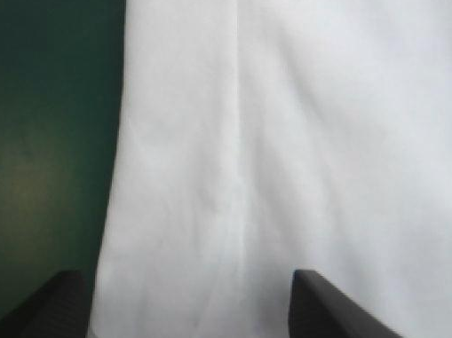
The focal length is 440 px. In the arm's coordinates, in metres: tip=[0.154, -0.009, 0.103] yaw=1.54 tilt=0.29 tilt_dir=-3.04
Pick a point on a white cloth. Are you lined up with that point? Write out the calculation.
White cloth: at (297, 136)
Where the gripper would land: (193, 273)
Error right in the picture ≈ 0.035 m
Error up in the picture ≈ 0.045 m
Picture right, in the arm's axes = (cos(yaw), sin(yaw)) = (cos(1.54), sin(1.54)) = (0.031, 1.000)
Picture up, in the arm's axes = (-sin(yaw), cos(yaw)) = (-1.000, 0.031)
Move = error right * picture right + error up * picture up = 0.035 * (0.031, 1.000) + 0.045 * (-1.000, 0.031) = (-0.044, 0.036) m
Goal = tip + move = (0.154, -0.009) + (-0.044, 0.036) = (0.110, 0.027) m
Length of the move = sqrt((-0.044)^2 + 0.036^2) = 0.057 m
Lined up (within 0.02 m)? 0.057 >= 0.02, so no
